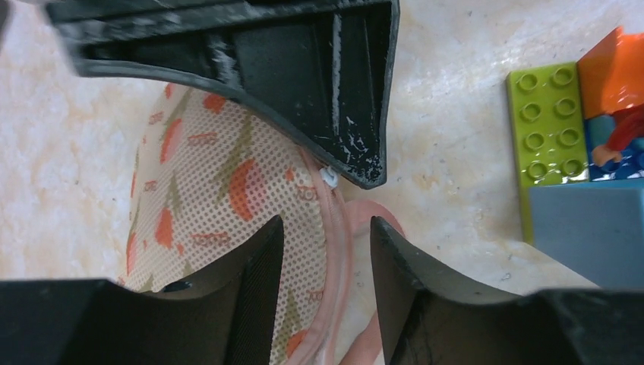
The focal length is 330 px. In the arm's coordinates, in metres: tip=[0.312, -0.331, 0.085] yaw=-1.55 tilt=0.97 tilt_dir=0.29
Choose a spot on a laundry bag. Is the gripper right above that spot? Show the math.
Laundry bag: at (205, 190)
Going straight down, the gripper lands at: (331, 224)
Offset right in the picture ≈ -0.068 m
Offset up in the picture ≈ 0.015 m
Picture right, in the arm's axes = (cos(yaw), sin(yaw)) = (cos(-1.55), sin(-1.55)) = (0.021, -1.000)
Picture up, in the arm's axes = (-sin(yaw), cos(yaw)) = (1.000, 0.021)
Move = offset right · picture right + offset up · picture up = -0.068 · (0.021, -1.000) + 0.015 · (1.000, 0.021) = (0.014, 0.068) m
Goal = tip + move = (0.312, -0.331) + (0.014, 0.068) = (0.326, -0.263) m
Length of the move = √(0.014² + 0.068²) = 0.069 m
Lined up (within 0.02 m)? 0.069 ≥ 0.02, so no
